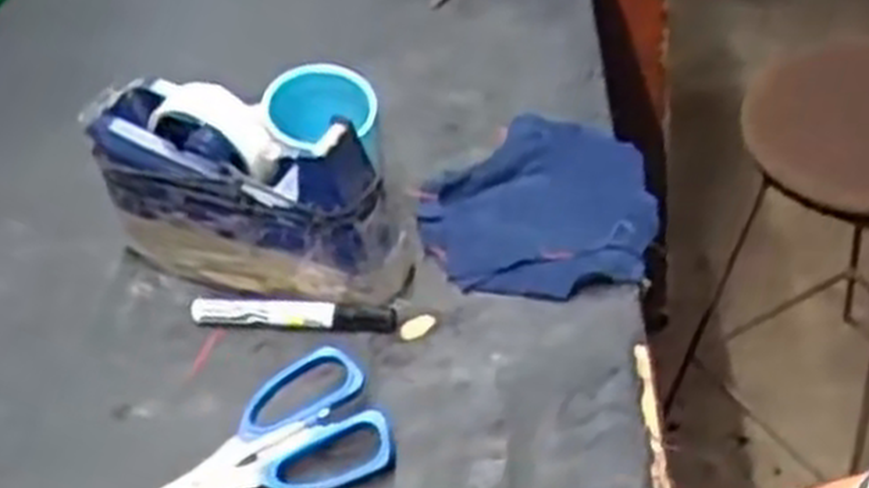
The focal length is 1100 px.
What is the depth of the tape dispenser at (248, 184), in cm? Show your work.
Endpoints: (107, 190), (394, 190)
Actual size ≈ 18.6 cm
Apparent size = 394 − 107 = 287 px
Depth = focal length × actual size / apparent size = 1100 × 18.6 / 287 = 71.3 cm
